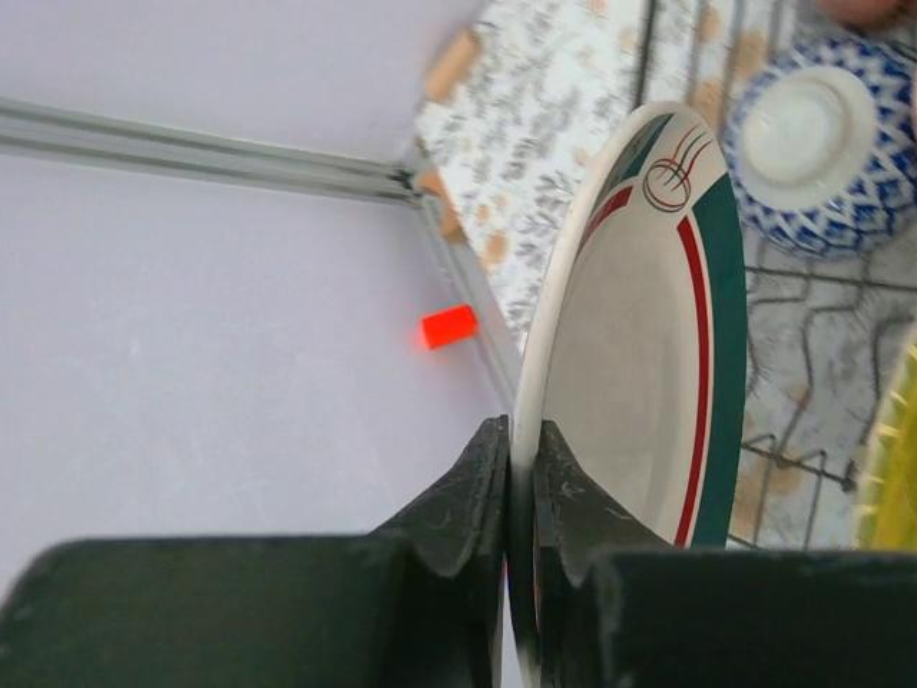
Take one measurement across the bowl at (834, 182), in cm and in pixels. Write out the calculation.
True span ≈ 10.7 cm
Opposite edges: (811, 43), (846, 257)
Span in pixels = √((846 − 811)² + (257 − 43)²) = 217 px
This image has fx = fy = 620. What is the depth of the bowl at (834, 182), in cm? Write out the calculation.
Depth = focal length × true span ÷ span in pixels = 620 × 10.7 ÷ 217 = 30.6 cm
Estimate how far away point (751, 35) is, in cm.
38.5
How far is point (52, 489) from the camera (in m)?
0.372
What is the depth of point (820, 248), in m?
0.318
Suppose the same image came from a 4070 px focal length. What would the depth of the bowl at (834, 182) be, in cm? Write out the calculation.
Depth = focal length × true span ÷ span in pixels = 4070 × 10.7 ÷ 217 = 200.7 cm
